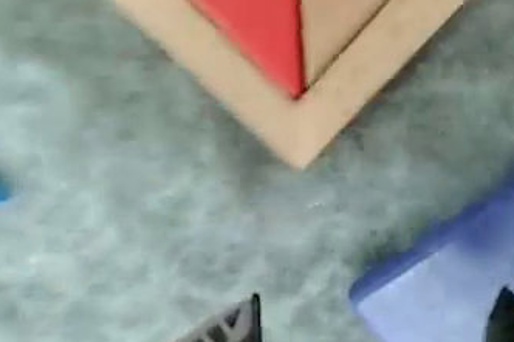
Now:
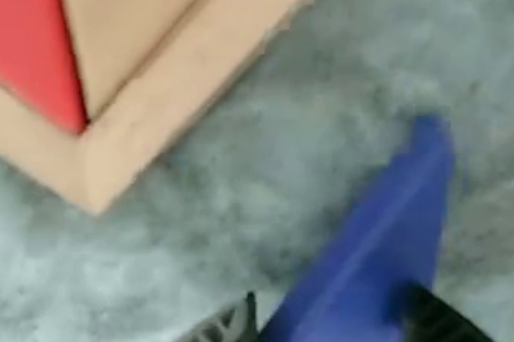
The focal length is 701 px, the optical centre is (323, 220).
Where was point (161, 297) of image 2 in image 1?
[336, 260]
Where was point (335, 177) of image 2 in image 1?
[495, 153]
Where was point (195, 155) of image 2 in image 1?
[381, 130]
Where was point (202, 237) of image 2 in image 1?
[378, 205]
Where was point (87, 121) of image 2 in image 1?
[304, 89]
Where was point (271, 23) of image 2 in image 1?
[454, 5]
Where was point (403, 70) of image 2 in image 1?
out of view
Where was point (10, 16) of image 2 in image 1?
out of view
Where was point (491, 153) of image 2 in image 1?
out of view
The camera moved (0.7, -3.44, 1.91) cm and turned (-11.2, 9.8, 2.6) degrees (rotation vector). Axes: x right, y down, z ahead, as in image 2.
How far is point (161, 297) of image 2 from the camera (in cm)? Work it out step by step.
Same point in image 1: (336, 260)
Lens distortion: small
With the camera's turn undone = (336, 260) rotated by (11.2, -9.8, -2.6) degrees = (213, 124)
Parallax in y = 124 − 297 = -173 px
Pixels from centre = 124 − 220 = -96 px
Depth = (focal length × move down − pixels from centre × move ahead) / parallax = (701 × (-3.44) − (-96) × 1.91) / (-173) = (-2411.44 − (-183.36)) / (-173) = -2228.08 / (-173) = 12.9 cm
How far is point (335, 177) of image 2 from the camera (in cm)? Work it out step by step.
Same point in image 1: (495, 153)
Lens distortion: small
With the camera's turn undone = (495, 153) rotated by (11.2, -9.8, -2.6) degrees = (369, 8)
Parallax in y = 8 − 177 = -169 px
Pixels from centre = 8 − 220 = -212 px
Depth = (focal length × move down − pixels from centre × move ahead) / parallax = (701 × (-3.44) − (-212) × 1.91) / (-169) = (-2411.44 − (-404.92)) / (-169) = -2006.52 / (-169) = 11.9 cm
